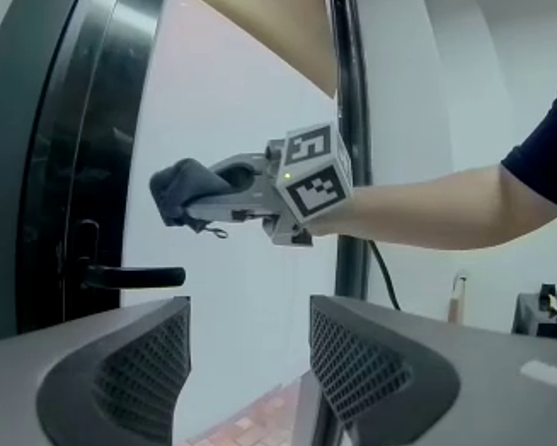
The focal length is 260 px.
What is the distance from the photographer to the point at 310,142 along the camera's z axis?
0.865ft

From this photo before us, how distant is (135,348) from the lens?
62 millimetres

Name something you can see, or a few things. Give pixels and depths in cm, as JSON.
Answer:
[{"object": "rolled blue-grey cloth", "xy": [186, 193], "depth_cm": 27.2}]

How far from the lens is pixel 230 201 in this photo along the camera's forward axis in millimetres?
282

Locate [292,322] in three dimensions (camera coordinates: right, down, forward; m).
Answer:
(0.037, 0.251, 0.642)

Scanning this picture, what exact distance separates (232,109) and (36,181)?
0.348 meters

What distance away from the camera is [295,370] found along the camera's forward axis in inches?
26.65

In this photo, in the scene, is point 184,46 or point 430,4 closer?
point 184,46

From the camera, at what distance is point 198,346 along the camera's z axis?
1.364 ft

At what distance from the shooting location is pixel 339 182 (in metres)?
0.251

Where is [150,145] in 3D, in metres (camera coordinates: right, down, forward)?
(-0.179, -0.107, 0.321)

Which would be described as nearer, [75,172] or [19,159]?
[19,159]

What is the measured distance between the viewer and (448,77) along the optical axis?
109.9 cm

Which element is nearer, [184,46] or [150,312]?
[150,312]

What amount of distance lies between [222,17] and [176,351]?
0.545 meters

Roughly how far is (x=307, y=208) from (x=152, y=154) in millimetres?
229

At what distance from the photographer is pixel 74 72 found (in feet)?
0.619

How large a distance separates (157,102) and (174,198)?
16.6cm
